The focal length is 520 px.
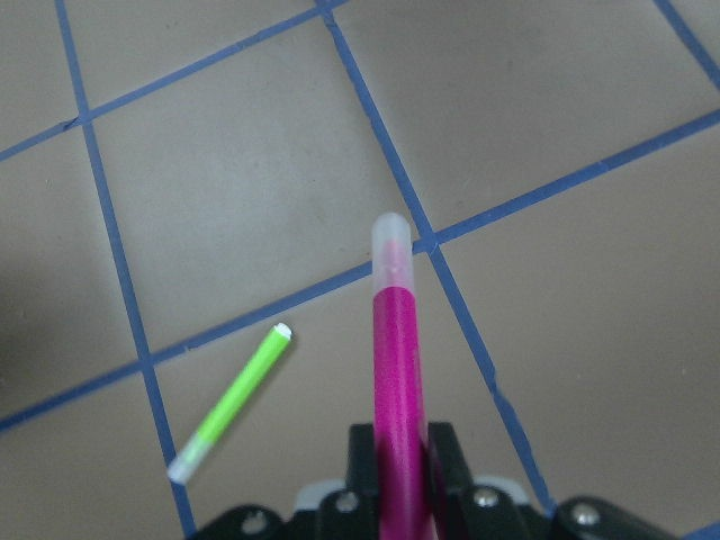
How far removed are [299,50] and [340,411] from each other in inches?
12.04

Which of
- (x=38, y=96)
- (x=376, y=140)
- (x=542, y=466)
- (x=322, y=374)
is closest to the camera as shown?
(x=542, y=466)

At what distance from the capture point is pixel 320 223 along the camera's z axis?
0.410 m

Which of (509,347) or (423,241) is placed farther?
(423,241)

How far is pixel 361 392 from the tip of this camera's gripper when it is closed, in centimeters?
21.4

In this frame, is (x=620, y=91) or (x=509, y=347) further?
(x=620, y=91)

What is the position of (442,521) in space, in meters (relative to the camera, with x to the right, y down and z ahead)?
(0.017, 0.052, 0.109)

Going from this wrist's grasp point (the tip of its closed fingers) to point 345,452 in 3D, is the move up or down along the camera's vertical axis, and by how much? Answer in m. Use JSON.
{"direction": "down", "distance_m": 0.069}

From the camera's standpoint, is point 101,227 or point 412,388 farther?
point 101,227

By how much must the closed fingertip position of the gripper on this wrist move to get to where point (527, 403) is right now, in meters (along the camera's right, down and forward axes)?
(0.098, 0.031, 0.189)

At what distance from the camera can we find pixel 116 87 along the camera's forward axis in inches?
19.03

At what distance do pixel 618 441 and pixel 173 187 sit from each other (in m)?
0.386

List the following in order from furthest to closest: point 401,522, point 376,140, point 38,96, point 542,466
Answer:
point 38,96 > point 376,140 > point 542,466 > point 401,522

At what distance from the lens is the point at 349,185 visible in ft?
1.357

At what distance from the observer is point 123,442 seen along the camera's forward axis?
396mm

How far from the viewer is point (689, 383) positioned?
0.333 m

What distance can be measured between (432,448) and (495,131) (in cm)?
32.0

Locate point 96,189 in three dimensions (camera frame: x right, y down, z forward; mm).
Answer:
(-234, -71, 459)

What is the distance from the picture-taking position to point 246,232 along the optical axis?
420 millimetres

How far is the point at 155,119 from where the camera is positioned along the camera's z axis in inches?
18.31

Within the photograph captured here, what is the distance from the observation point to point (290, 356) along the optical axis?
0.388 meters

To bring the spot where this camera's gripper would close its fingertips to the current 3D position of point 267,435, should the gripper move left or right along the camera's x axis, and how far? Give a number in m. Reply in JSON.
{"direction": "left", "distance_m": 0.080}

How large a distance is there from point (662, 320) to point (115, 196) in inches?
17.20

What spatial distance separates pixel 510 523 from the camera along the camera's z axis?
3.95 inches

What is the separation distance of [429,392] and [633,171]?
0.703 ft

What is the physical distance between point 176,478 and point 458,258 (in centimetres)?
25.6

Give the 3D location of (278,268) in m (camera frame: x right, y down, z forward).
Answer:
(-0.065, -0.001, 0.407)
